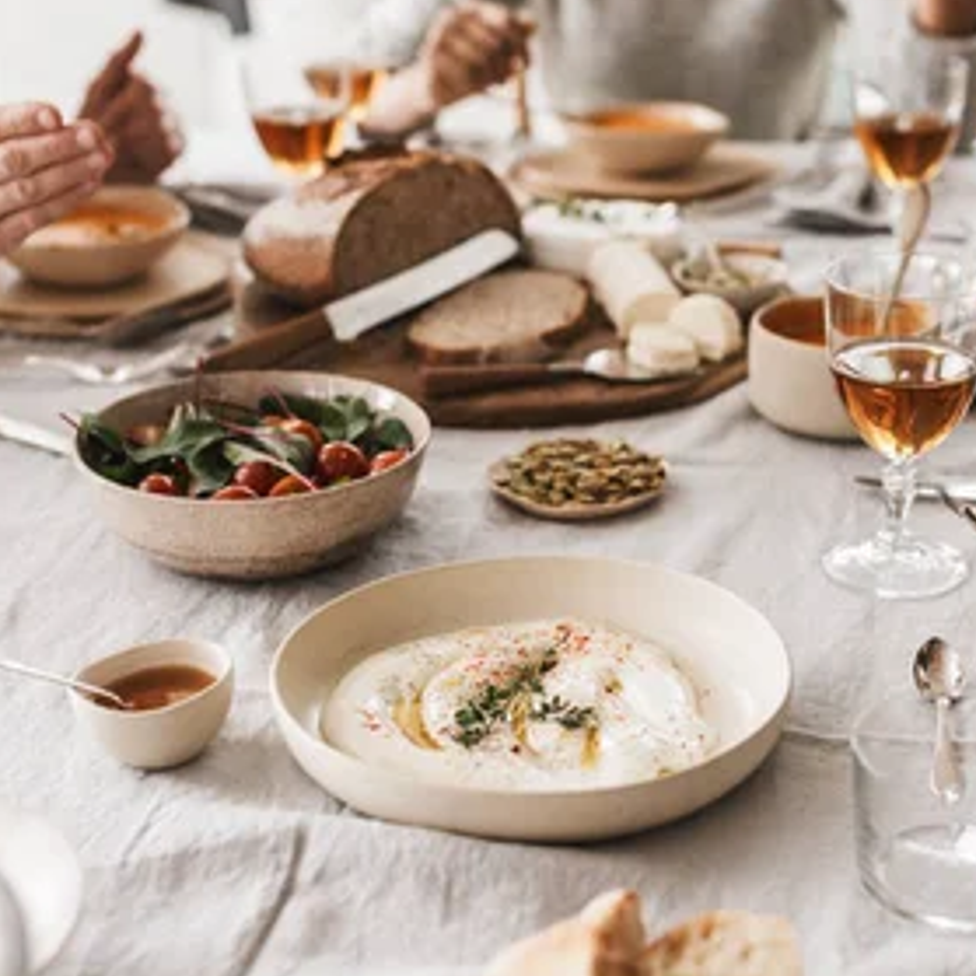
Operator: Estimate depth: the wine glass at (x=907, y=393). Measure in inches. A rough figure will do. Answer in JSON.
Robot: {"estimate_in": 46}
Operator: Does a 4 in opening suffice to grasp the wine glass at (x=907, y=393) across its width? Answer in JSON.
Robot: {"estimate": true}
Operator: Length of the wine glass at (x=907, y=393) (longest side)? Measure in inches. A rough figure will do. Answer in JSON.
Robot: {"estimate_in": 7}
